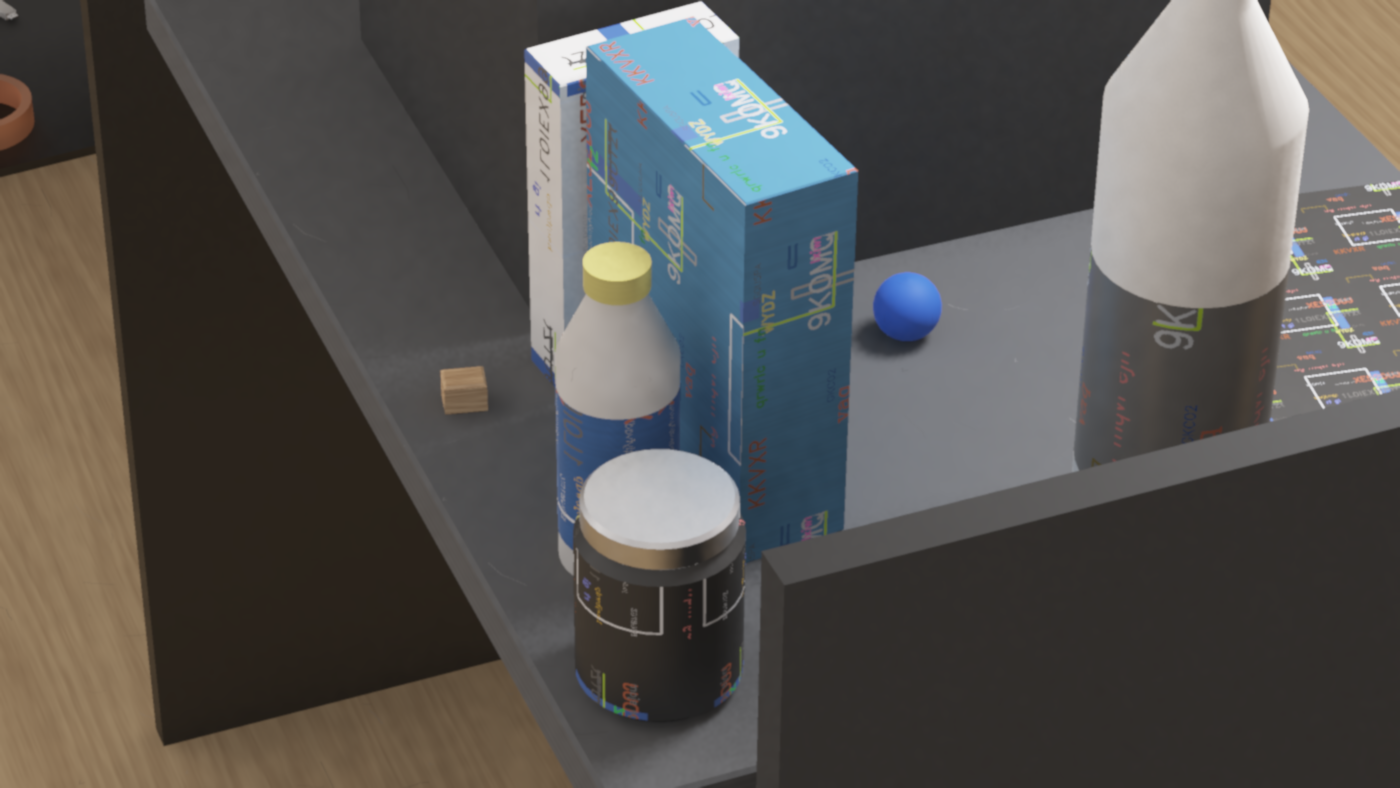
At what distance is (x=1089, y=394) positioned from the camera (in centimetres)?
170.7

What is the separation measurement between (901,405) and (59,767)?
0.977 m

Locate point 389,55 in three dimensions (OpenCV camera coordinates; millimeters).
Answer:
(-169, -185, 2061)

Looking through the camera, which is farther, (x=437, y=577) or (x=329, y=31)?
(x=437, y=577)

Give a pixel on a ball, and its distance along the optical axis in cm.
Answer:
(907, 306), 186.3 cm

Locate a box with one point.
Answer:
(734, 263)

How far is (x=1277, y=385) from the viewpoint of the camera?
183.8 cm

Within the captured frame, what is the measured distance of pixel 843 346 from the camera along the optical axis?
169.8 centimetres

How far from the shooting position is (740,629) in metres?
1.650

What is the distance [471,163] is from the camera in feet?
6.396

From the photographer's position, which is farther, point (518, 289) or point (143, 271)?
point (143, 271)

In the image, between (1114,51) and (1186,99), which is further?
(1114,51)

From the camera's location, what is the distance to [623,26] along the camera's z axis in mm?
1778

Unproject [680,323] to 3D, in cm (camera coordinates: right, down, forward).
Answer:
(-0.9, -3.2, 172.0)

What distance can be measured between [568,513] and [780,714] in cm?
39.6

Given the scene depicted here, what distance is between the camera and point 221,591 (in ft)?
8.448

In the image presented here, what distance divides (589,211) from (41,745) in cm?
100.4

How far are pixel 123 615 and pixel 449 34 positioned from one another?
3.047 feet

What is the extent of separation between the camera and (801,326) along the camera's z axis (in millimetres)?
1678
